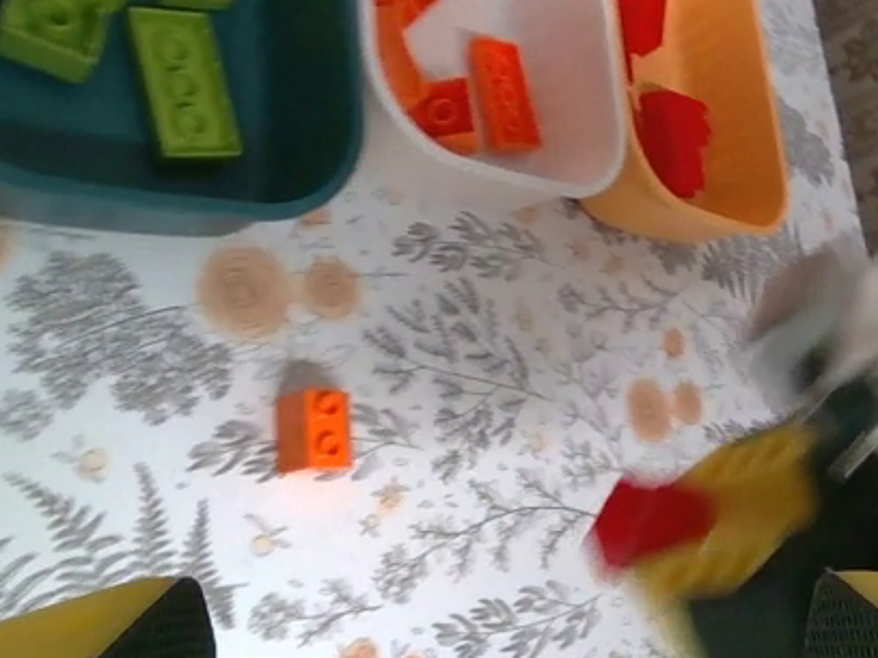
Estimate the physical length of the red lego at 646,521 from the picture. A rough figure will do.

It's 40 millimeters long.

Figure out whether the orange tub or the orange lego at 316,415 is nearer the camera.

That would be the orange lego.

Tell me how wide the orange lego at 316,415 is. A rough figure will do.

The orange lego at 316,415: about 30 millimeters.

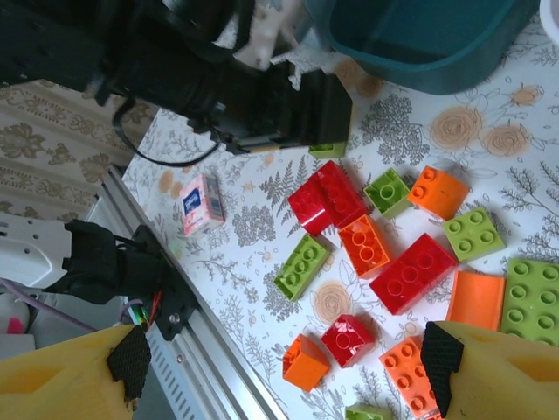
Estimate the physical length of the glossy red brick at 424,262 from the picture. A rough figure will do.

It's 64 millimeters long.

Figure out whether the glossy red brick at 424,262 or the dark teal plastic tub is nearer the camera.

That would be the glossy red brick.

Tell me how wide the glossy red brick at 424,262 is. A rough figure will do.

The glossy red brick at 424,262: about 32 millimeters.

